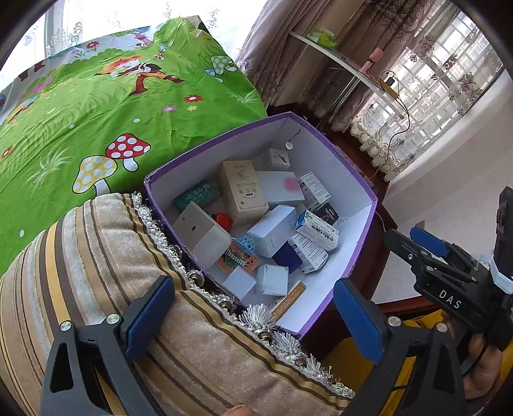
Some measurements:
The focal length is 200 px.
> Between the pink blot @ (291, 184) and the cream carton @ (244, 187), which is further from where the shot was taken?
I think the pink blot.
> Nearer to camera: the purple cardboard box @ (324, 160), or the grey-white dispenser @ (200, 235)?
The grey-white dispenser, I think.
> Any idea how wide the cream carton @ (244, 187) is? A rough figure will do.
It's about 6 cm across.
